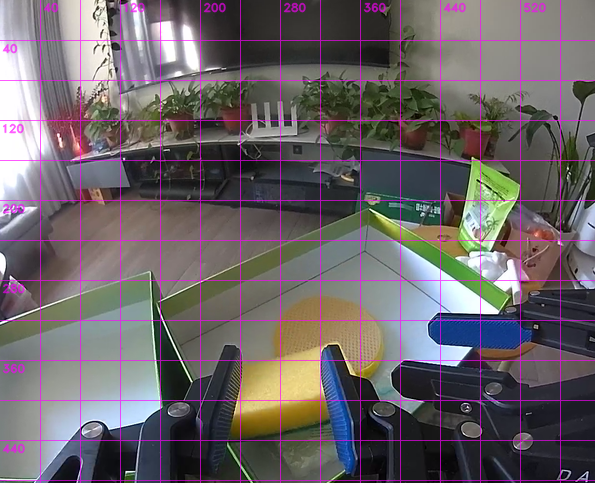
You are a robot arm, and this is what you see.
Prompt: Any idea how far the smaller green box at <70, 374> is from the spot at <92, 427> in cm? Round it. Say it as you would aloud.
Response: twenty-eight centimetres

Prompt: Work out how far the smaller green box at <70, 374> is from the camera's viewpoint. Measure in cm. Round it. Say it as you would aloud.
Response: twenty-three centimetres

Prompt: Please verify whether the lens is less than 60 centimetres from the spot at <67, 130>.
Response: no

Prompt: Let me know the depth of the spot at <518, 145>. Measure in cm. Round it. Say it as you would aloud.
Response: one hundred eleven centimetres

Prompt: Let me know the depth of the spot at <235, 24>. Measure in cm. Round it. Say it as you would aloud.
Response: one hundred twenty centimetres

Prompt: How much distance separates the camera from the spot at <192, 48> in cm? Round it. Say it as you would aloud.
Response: one hundred thirty-three centimetres

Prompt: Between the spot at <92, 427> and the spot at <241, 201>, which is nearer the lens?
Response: the spot at <92, 427>

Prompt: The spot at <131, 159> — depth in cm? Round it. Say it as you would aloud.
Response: one hundred sixty-two centimetres

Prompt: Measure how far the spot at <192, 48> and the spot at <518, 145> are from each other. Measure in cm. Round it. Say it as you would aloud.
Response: one hundred seventy-five centimetres

